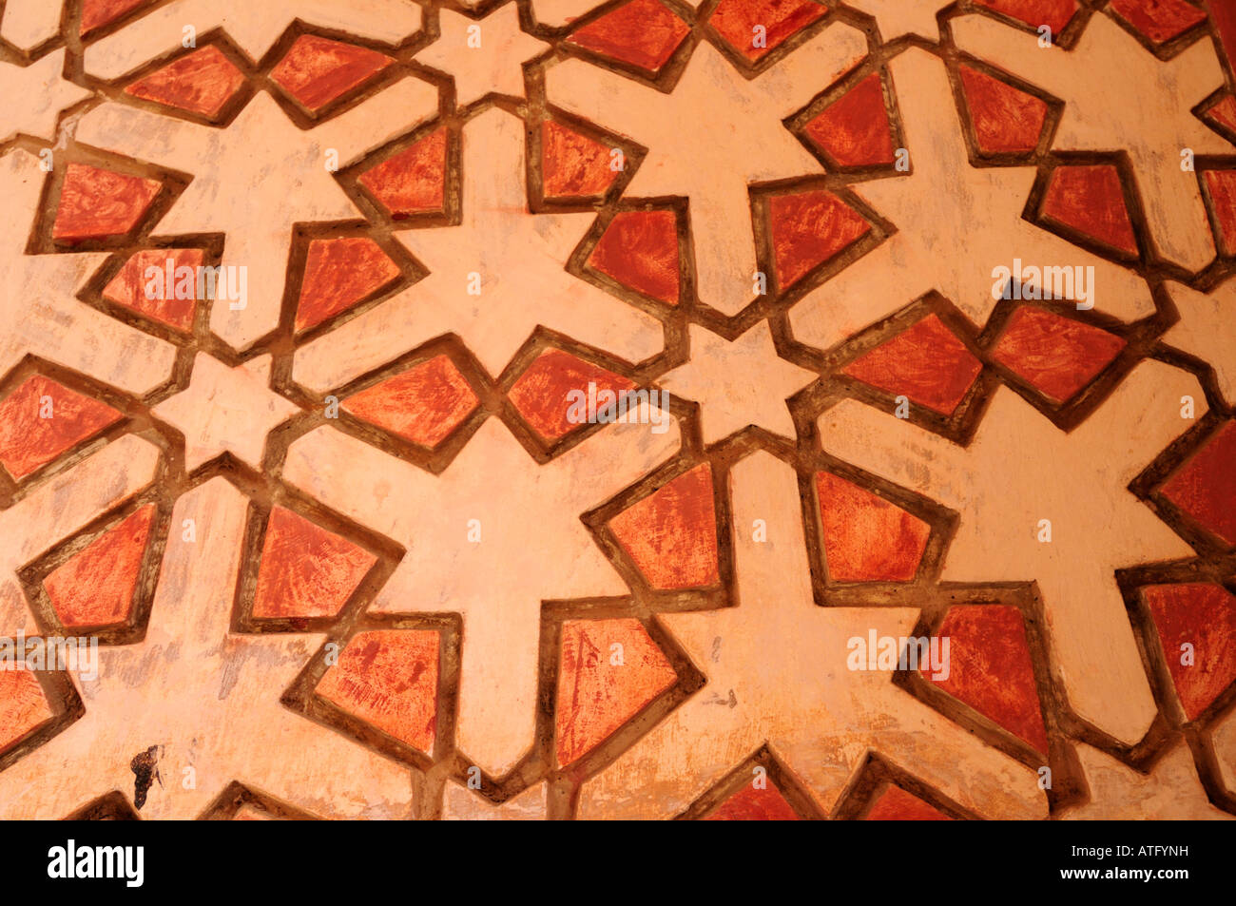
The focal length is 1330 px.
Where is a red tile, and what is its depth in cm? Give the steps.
Position in the image: (993, 669)
Opposite edges: (960, 606), (1042, 753)
Span in pixels = sqrt((1042 - 960)**2 + (753 - 606)**2) = 168 px
Real span ~ 10.0 cm
Distance from the camera = focal length * real span / span in pixels = 1330 * 10.0 / 168 = 79.2 cm
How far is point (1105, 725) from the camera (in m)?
0.779
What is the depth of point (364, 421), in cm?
85.0
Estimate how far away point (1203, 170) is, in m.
0.907
